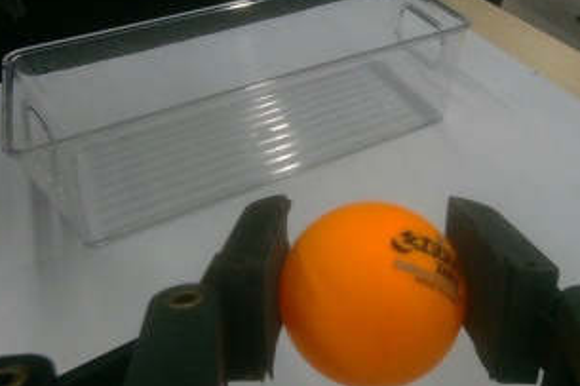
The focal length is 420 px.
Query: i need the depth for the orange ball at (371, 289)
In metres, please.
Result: 0.072 metres
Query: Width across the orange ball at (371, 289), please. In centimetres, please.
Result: 3.5 centimetres
